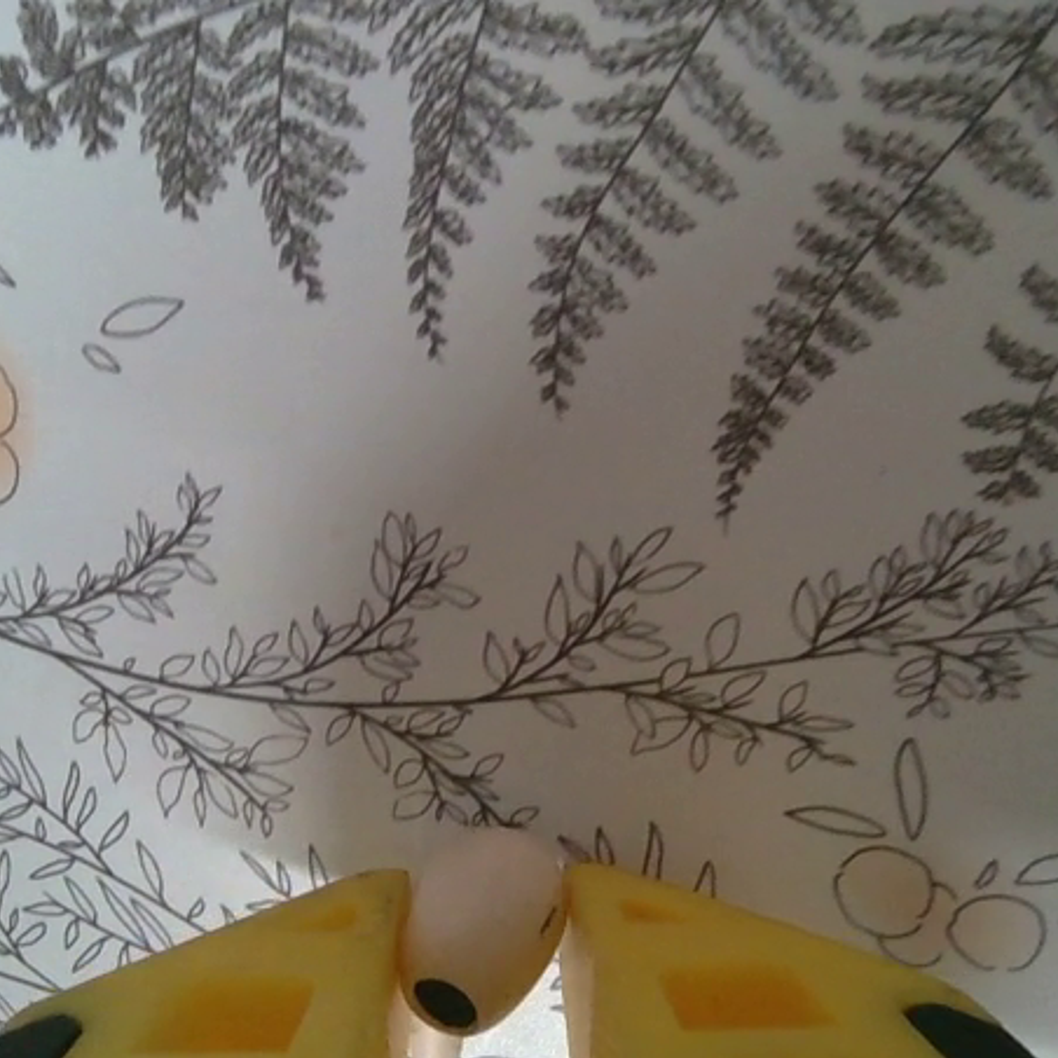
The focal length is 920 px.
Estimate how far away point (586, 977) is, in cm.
7.3
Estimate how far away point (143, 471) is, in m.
0.095
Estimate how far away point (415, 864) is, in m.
0.097
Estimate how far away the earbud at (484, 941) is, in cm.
8.2
